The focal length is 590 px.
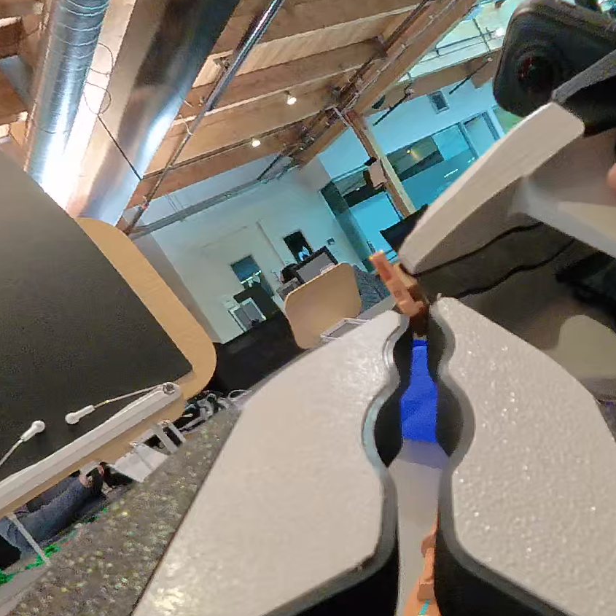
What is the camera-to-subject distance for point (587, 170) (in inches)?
5.29

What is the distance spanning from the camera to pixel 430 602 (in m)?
0.247

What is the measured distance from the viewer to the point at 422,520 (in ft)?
1.298

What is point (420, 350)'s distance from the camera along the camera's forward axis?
0.411 m
